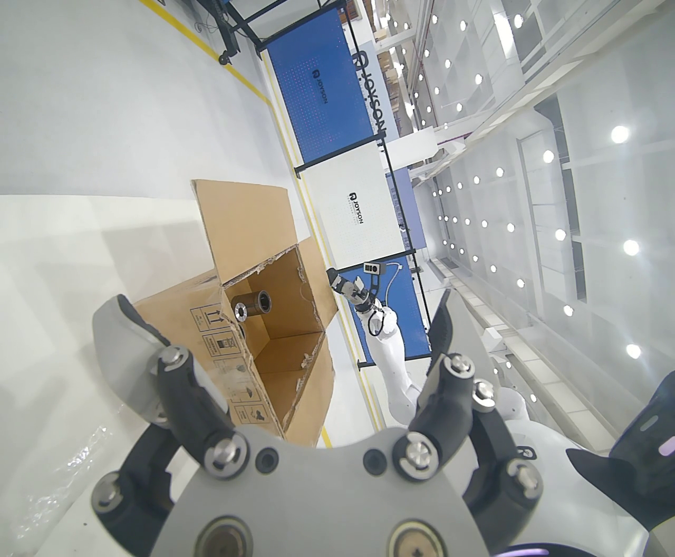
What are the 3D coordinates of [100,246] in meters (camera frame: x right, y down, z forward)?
(-0.296, -0.050, 0.324)

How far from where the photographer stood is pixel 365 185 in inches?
120.48

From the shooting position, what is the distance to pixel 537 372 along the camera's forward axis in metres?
4.794

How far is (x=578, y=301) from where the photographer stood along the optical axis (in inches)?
163.16

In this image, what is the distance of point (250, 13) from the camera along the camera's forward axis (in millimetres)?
2322

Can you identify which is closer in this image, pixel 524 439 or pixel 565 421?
pixel 524 439

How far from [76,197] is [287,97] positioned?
3.486 m

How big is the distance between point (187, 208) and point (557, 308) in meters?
6.383

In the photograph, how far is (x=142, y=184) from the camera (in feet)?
3.591

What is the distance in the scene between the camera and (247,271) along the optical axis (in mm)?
360

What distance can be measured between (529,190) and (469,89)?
7.840ft

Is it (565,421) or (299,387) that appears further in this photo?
(565,421)

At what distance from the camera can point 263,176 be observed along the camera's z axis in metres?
2.344

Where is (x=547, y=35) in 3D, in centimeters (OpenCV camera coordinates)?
(318.7, -351.7, 309.2)

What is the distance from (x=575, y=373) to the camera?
14.102 ft

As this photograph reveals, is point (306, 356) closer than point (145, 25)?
Yes

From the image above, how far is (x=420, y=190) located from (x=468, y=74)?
8.625 feet
